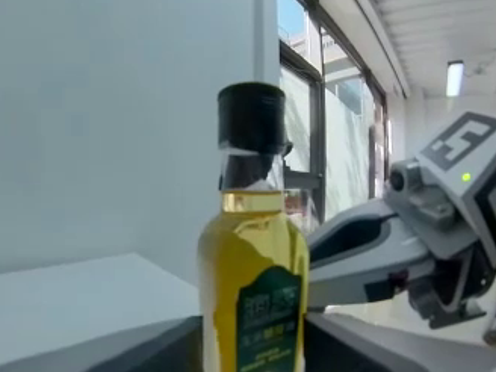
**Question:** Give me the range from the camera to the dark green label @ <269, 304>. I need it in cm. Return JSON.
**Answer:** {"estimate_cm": 10.4}

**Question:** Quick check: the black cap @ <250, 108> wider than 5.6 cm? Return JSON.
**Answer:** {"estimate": false}

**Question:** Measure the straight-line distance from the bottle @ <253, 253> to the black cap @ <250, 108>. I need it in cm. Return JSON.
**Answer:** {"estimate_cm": 6.9}

